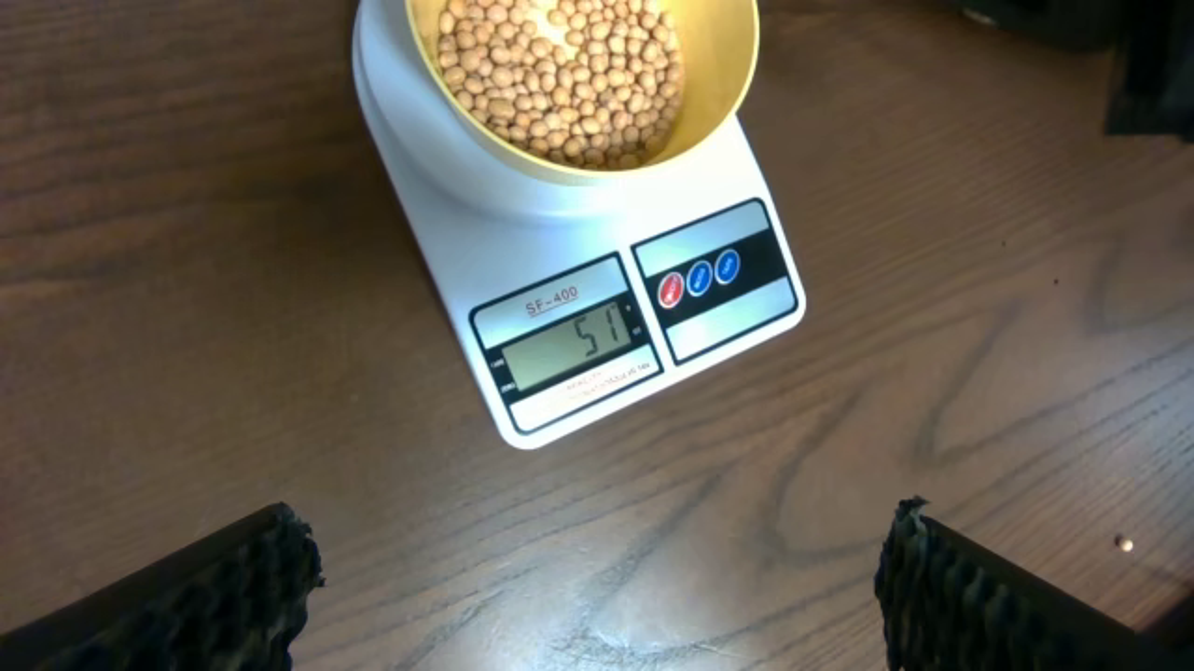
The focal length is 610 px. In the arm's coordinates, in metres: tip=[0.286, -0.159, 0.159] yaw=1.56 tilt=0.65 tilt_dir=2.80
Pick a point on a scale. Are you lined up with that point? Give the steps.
Scale: pixel (448, 204)
Spot straight below the gripper: (505, 473)
Gap right in the picture ~ -0.028 m
Gap up in the picture ~ 0.106 m
Picture right, in the arm's axes = (cos(yaw), sin(yaw)) = (cos(1.56), sin(1.56)) = (0.011, 1.000)
Picture up, in the arm's axes = (-sin(yaw), cos(yaw)) = (-1.000, 0.011)
Move = gap right * picture right + gap up * picture up = -0.028 * (0.011, 1.000) + 0.106 * (-1.000, 0.011) = (-0.106, -0.027) m
New position = tip + move = (0.286, -0.159) + (-0.106, -0.027) = (0.180, -0.186) m
Length of the move = sqrt((-0.106)**2 + (-0.027)**2) = 0.109 m
Lined up (within 0.02 m)? 0.109 >= 0.02, so no
